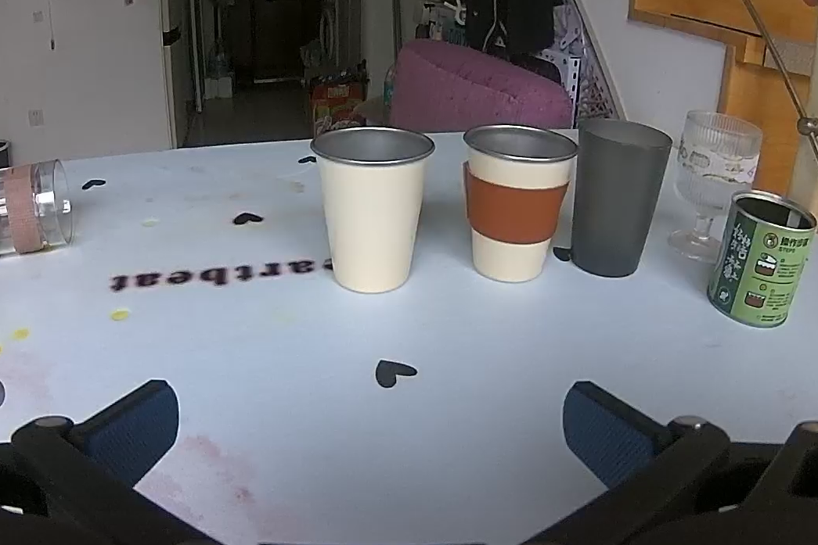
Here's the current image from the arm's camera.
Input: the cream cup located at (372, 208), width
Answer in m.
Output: 0.066 m.
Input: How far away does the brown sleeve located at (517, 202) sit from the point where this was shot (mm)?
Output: 391 mm.
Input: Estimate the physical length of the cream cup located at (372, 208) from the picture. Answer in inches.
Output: 4.6 in.
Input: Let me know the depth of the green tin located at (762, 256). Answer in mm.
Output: 348 mm.
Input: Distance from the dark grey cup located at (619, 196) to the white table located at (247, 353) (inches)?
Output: 11.2 in.
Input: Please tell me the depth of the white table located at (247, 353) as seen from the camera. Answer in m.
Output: 0.351 m.
